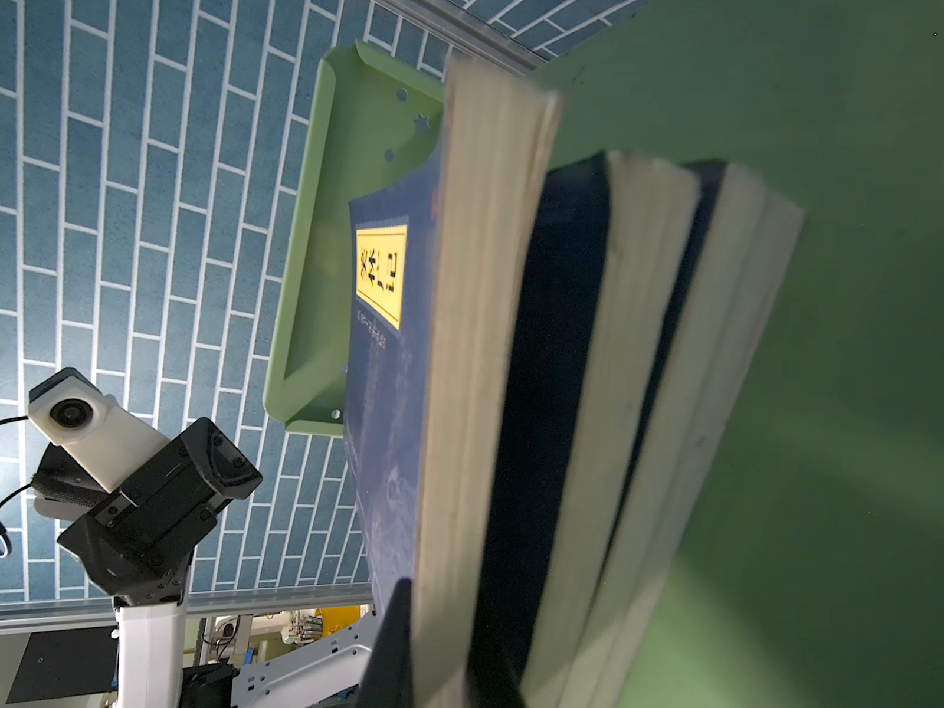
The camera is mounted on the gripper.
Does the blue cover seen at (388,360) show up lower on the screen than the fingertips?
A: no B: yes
A
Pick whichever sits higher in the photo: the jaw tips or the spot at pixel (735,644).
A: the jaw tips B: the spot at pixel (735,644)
A
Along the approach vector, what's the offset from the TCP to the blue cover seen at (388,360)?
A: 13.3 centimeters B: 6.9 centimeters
B
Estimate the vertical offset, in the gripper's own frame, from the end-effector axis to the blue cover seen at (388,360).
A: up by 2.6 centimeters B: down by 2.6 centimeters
A
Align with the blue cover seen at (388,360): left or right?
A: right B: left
B
